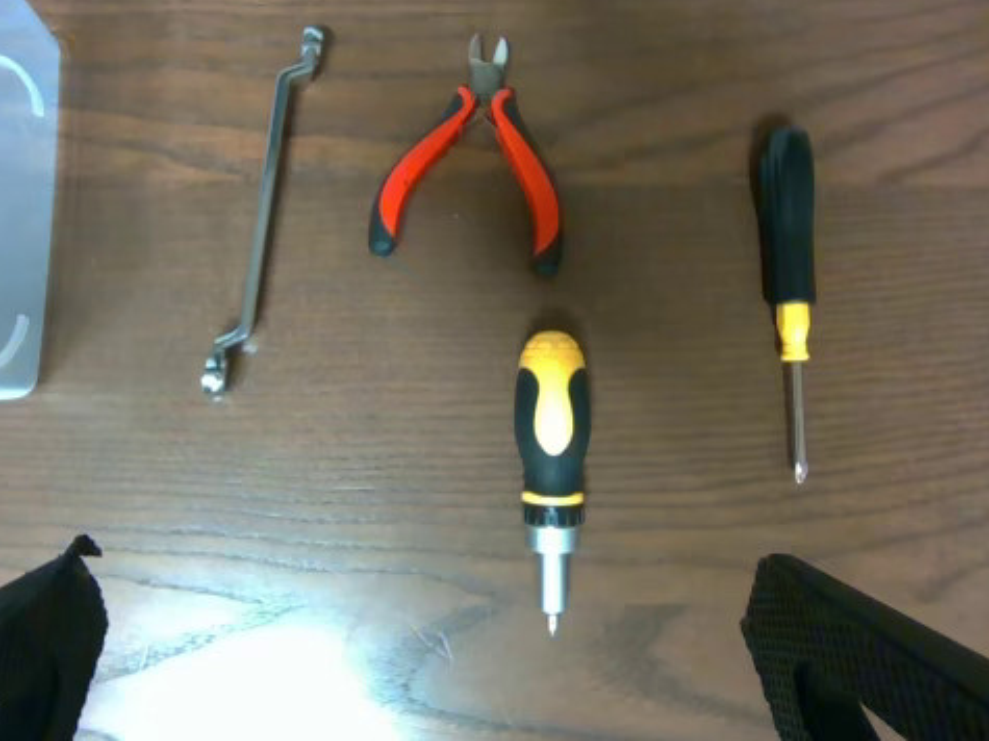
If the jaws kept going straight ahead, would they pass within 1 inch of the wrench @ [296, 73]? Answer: no
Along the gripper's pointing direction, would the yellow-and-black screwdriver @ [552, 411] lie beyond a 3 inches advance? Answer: yes
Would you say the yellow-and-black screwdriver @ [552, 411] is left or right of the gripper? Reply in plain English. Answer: Right for the yellow-and-black screwdriver @ [552, 411].
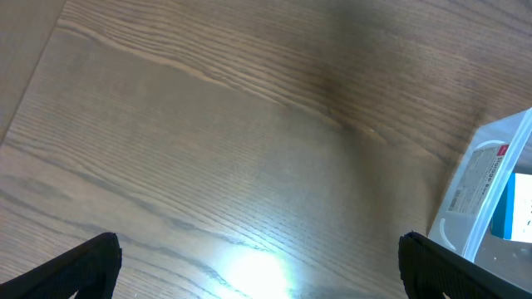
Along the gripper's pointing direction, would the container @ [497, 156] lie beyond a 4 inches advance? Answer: yes
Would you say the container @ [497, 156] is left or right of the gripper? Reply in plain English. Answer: Right for the container @ [497, 156].
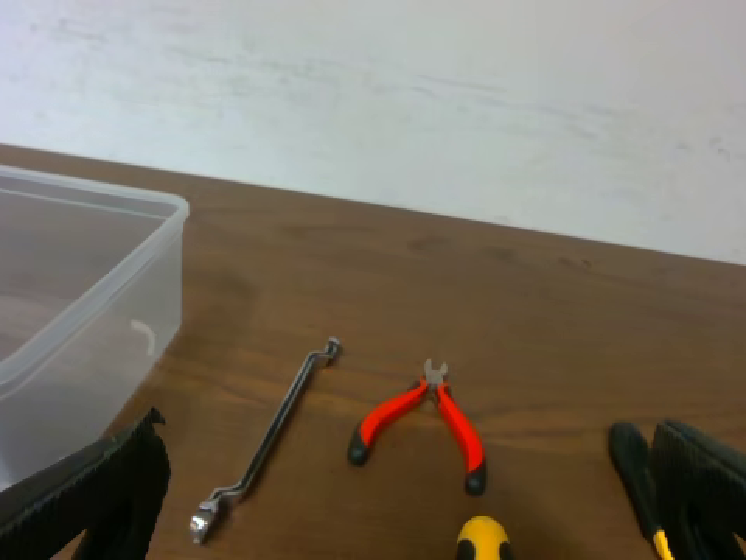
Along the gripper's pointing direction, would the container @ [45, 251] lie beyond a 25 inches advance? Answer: no
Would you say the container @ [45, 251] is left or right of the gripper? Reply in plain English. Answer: Left for the container @ [45, 251].
